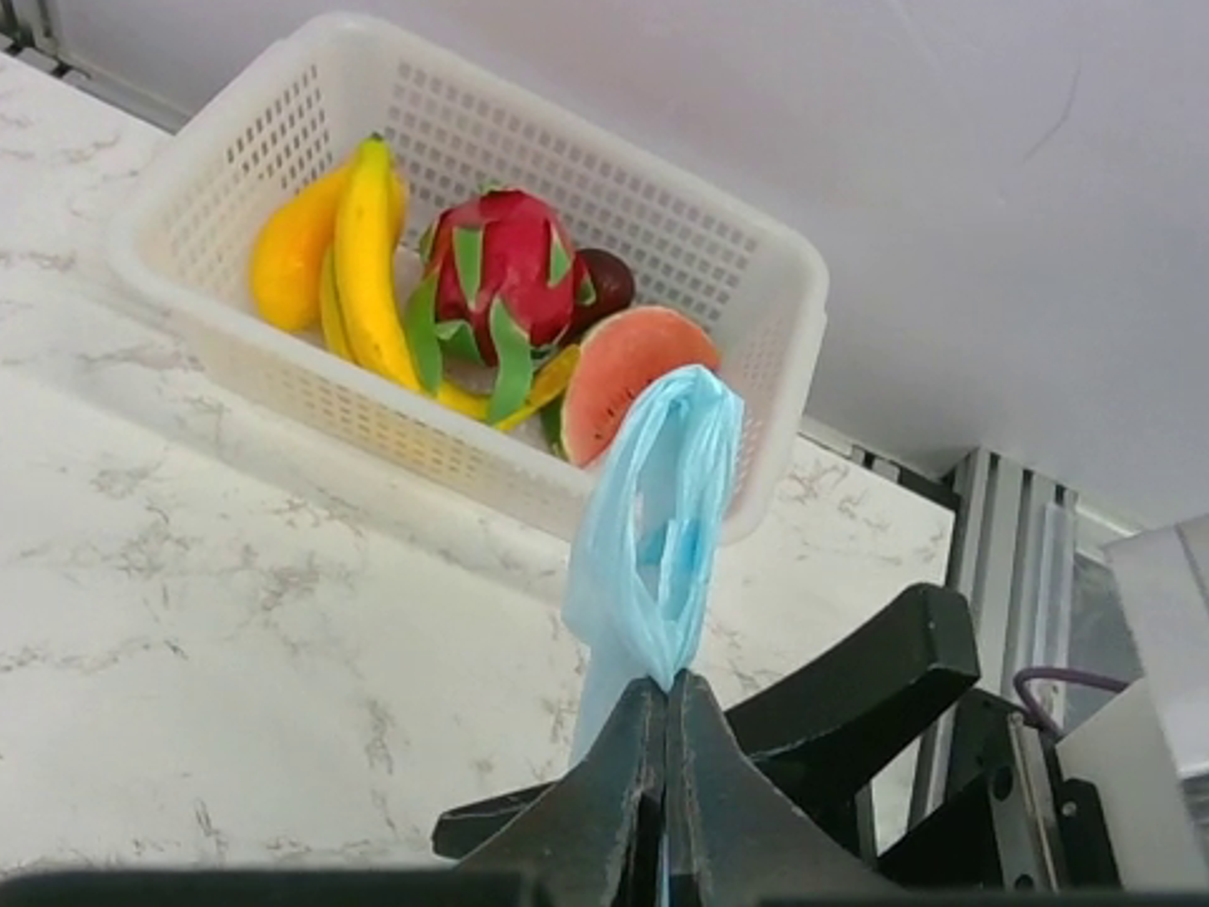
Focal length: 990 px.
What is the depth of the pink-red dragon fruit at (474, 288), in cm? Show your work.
Real size ~ 8.9 cm
Edges: (422, 254), (557, 342)
Apparent size = sqrt((557 - 422)**2 + (342 - 254)**2) = 161 px
Depth = focal length * real size / apparent size = 990 * 8.9 / 161 = 54.7 cm
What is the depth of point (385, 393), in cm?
46.6
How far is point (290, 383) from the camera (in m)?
0.513
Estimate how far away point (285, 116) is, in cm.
56.2
